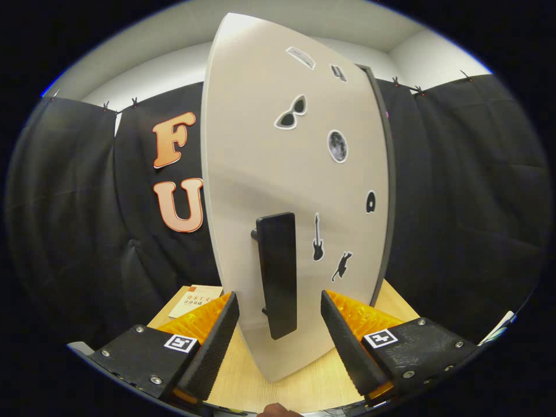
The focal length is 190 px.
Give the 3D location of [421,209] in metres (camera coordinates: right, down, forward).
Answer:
(0.692, -0.001, 0.727)

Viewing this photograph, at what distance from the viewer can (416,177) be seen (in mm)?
705

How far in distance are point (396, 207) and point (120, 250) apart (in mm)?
1357

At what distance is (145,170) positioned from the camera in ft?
2.512

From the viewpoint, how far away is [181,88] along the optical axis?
2.227 feet

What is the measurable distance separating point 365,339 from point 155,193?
3.228ft

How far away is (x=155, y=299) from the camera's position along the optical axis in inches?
30.09

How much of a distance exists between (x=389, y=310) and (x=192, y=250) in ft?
3.111

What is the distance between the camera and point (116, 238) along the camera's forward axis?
679 millimetres

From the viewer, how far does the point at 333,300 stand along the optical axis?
0.411ft

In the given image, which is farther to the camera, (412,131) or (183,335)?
(412,131)

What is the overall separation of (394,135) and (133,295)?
5.177 ft

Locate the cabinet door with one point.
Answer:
(270, 174)

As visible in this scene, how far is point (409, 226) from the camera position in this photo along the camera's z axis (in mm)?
750

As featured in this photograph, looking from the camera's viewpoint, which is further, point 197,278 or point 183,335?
point 197,278

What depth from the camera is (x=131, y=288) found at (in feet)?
2.241

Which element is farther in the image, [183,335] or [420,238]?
[420,238]

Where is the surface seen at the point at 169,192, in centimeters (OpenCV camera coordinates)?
(-50.6, -9.1, 78.9)
